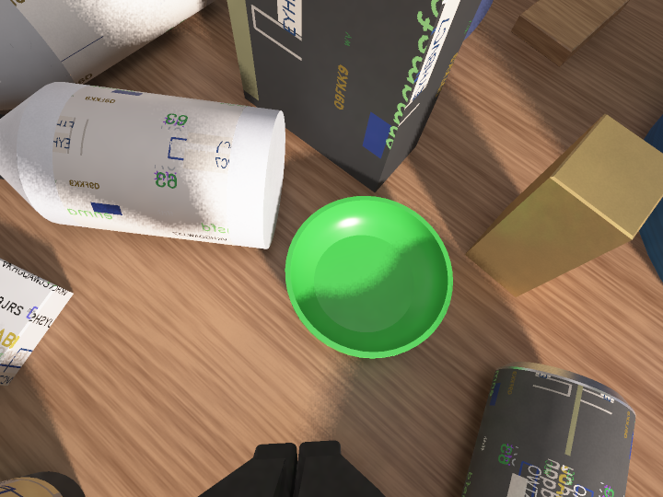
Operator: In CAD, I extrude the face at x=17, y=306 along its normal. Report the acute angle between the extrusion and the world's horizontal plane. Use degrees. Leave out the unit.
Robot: 90
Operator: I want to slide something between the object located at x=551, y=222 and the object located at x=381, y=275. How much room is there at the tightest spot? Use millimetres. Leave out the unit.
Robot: 19
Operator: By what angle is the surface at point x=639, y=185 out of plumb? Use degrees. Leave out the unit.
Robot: 90
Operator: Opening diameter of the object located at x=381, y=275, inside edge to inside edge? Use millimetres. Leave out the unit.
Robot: 75
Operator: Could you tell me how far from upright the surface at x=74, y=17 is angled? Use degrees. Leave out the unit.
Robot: 32
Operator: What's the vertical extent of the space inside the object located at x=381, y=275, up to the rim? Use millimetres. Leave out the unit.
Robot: 18
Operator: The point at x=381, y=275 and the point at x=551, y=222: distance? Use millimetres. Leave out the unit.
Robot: 83
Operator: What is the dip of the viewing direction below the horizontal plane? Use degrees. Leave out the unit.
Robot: 69
